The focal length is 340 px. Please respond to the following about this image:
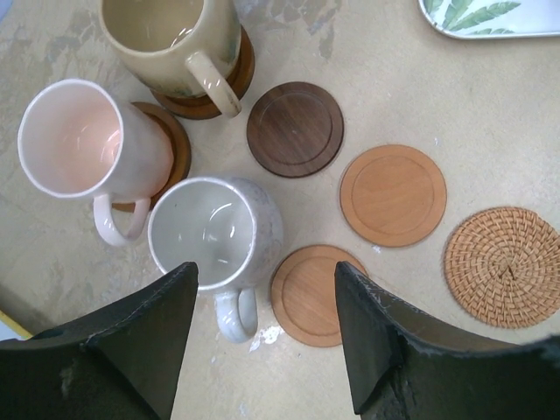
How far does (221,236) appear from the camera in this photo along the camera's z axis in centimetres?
31.7

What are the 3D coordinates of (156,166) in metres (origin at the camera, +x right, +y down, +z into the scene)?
(-0.109, -0.039, 0.290)

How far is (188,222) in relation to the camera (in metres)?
0.28

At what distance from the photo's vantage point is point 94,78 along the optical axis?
0.35 metres

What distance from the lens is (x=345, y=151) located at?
0.31 m

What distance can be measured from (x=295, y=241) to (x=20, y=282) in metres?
0.30

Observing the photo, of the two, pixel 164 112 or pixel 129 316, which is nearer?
pixel 129 316

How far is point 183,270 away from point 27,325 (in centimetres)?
33.3

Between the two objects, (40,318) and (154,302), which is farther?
(40,318)

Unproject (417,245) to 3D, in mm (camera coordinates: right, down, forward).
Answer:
(116, 28, 295)

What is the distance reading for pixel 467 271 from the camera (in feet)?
0.93

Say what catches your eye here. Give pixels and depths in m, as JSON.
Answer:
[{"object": "pink cup", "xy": [84, 140], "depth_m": 0.297}, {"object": "grey cup", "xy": [214, 232], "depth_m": 0.318}]

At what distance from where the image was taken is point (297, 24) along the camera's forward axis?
32.4 cm

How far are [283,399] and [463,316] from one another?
0.569 feet

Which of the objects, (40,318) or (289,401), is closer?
(289,401)

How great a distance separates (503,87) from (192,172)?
0.954ft

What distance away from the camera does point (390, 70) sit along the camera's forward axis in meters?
0.31

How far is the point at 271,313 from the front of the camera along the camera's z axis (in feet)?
1.02
